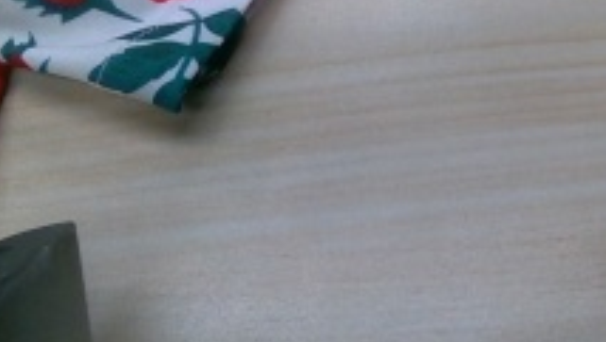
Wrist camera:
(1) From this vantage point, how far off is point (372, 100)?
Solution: 4.7 in.
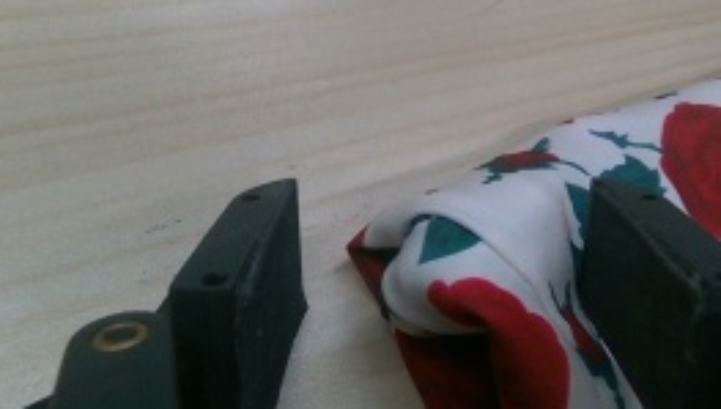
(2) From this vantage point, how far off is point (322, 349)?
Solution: 4.4 in.
